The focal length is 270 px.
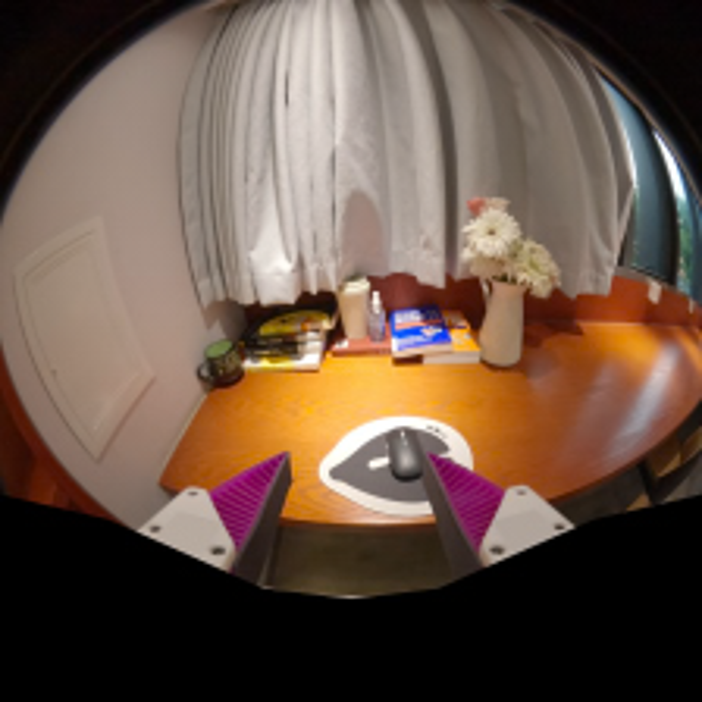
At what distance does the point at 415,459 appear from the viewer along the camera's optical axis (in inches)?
16.60

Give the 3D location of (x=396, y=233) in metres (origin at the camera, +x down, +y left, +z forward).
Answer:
(-0.310, -0.119, 0.676)

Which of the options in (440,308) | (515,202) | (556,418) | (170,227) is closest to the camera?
(556,418)

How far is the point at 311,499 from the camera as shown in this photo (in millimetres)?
395

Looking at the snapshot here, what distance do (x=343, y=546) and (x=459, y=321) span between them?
39.45 inches

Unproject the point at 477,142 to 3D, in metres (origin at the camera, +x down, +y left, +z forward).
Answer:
(-0.483, -0.294, 0.441)

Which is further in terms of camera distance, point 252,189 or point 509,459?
point 252,189

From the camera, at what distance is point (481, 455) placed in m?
0.422

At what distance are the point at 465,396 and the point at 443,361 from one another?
0.123 meters

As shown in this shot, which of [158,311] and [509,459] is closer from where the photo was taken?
[509,459]

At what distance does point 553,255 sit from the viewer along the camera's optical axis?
1.854ft

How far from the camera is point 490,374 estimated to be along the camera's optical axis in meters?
0.601

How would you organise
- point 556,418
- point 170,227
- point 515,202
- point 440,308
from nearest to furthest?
point 556,418 → point 170,227 → point 515,202 → point 440,308

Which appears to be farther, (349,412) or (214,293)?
(214,293)

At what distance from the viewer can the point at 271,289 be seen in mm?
572

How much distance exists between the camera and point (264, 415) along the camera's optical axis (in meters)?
0.572

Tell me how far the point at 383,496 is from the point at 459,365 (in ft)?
1.272

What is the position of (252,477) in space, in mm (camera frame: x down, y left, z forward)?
(63, 49, 118)

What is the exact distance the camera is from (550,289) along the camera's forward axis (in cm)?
44.2

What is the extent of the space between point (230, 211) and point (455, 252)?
0.541m

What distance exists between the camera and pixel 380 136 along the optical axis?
1.663 ft

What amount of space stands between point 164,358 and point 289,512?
412 millimetres

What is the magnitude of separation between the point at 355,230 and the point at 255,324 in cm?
43.3
